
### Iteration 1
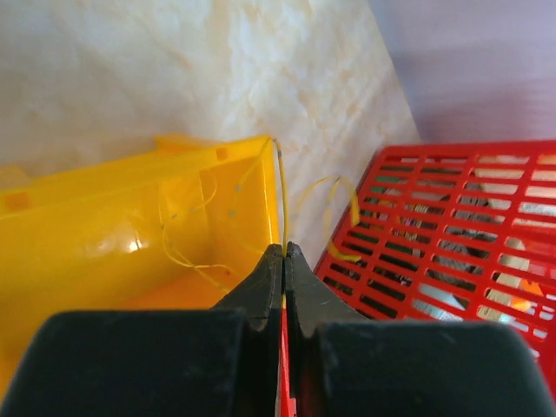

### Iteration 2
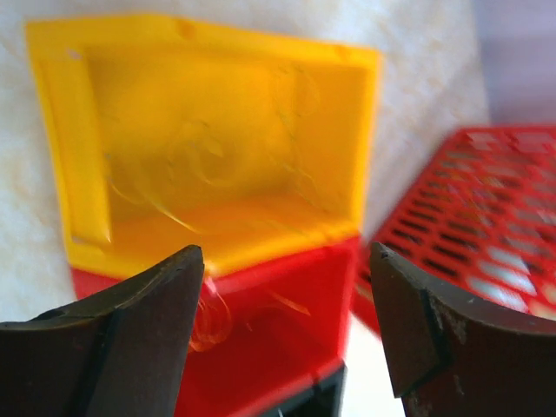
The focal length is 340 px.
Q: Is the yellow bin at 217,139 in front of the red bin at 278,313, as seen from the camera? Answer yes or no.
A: Yes
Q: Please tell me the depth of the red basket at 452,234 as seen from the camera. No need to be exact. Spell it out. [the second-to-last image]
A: Two hundred ninety-six millimetres
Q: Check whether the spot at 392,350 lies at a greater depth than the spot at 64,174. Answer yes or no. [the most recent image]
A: No
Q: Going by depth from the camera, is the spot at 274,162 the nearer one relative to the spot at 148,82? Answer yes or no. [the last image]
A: No
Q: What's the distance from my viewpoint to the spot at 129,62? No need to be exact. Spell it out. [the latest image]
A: One hundred ninety-four millimetres
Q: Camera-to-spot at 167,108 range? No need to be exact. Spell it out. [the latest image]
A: Two hundred fifteen millimetres
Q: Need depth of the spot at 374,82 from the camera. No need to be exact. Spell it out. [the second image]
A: Two hundred eleven millimetres
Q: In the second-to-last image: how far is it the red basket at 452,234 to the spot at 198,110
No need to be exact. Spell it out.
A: Two hundred thirty-five millimetres
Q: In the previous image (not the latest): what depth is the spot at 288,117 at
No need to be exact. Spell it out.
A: Three hundred five millimetres
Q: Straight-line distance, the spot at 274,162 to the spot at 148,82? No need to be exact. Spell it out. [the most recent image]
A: One hundred ten millimetres
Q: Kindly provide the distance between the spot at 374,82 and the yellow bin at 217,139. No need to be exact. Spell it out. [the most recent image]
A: One hundred twelve millimetres
